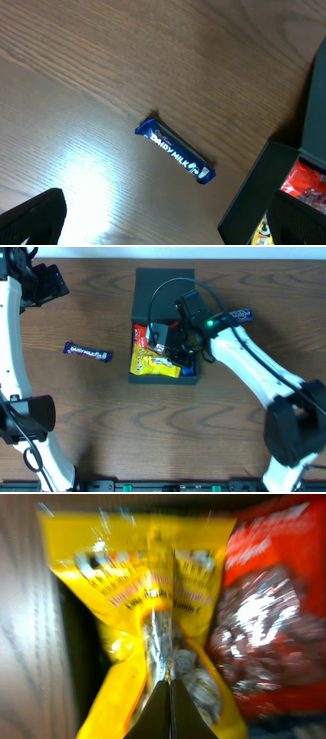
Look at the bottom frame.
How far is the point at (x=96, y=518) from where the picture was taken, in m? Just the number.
0.125
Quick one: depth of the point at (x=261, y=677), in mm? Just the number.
139
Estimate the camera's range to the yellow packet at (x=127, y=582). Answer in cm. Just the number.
13.6
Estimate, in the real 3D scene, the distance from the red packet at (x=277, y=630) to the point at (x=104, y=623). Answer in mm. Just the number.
113
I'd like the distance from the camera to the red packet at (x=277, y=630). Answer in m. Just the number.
0.135
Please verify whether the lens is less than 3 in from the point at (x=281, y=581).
No
